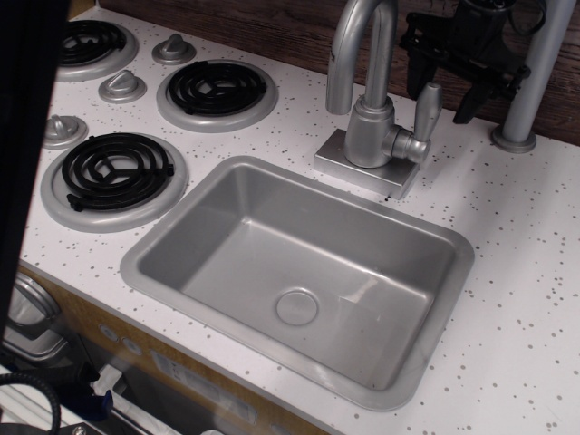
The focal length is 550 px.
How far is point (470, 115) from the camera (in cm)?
44.9
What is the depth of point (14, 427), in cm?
26.6
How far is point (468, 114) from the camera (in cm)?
45.0
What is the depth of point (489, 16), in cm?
37.3
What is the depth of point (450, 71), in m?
0.44
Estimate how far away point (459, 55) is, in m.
0.41
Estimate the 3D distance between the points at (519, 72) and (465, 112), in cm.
5.6
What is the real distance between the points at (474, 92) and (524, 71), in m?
0.04
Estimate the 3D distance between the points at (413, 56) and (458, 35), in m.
0.04
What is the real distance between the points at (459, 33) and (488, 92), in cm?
5.1
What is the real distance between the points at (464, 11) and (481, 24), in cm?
1.5
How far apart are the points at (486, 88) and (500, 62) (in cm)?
2.1
